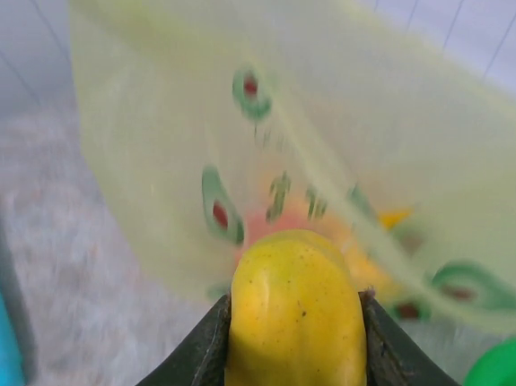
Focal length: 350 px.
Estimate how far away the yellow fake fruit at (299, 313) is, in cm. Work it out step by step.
Actual span ≈ 3.1 cm
Endpoints: (231, 313), (362, 313)
Span in the image = 362 − 231 = 131 px
Depth = focal length × actual span / span in the image = 350 × 3.1 / 131 = 8.3 cm
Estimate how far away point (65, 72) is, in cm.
54.4
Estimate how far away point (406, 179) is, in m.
0.417
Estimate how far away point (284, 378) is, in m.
0.073
